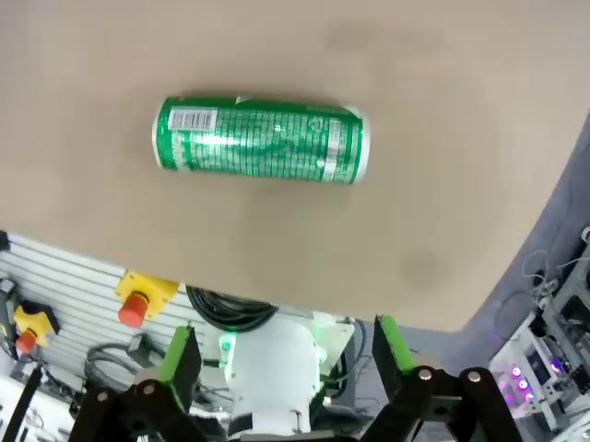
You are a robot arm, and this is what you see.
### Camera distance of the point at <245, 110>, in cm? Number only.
19.1

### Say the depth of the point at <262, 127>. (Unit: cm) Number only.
19.0

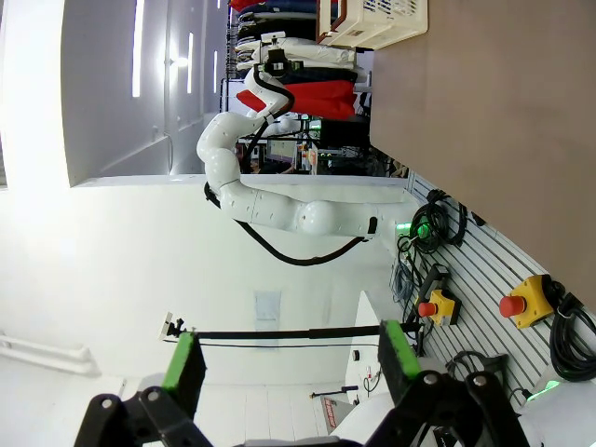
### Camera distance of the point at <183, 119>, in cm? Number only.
440.2

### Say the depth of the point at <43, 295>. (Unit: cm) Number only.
201.7

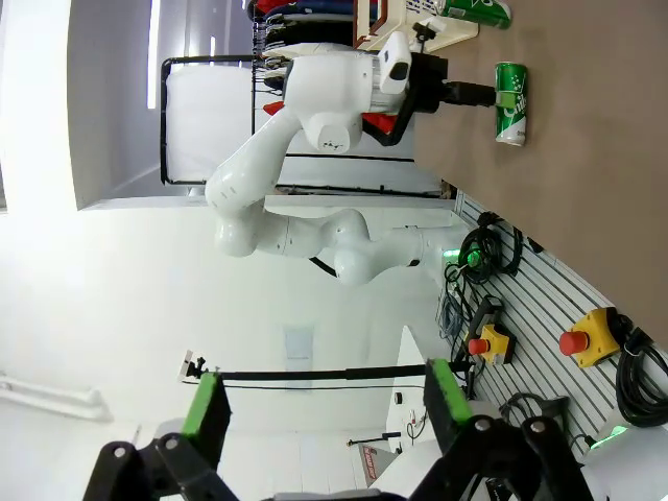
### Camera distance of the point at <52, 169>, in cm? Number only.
166.4

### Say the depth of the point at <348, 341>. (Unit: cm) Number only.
216.3

